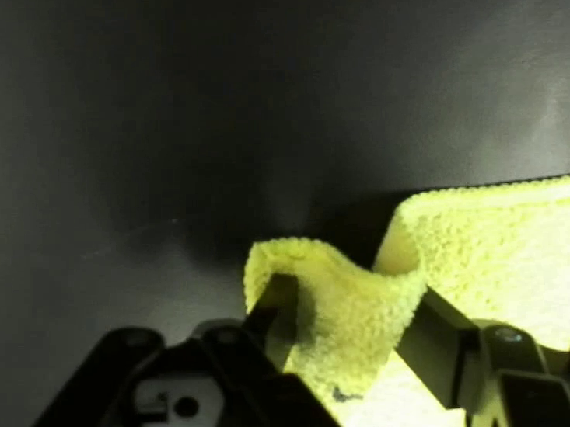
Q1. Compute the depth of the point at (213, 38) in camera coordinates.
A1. About 5.5 in from the camera.

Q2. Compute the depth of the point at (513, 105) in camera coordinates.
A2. About 6.1 in from the camera.

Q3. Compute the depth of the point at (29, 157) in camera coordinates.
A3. About 5.6 in from the camera.

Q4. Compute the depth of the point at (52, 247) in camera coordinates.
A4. About 6.0 in from the camera.

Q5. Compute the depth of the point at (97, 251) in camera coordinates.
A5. About 6.1 in from the camera.

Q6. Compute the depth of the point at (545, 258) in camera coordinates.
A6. About 6.7 in from the camera.

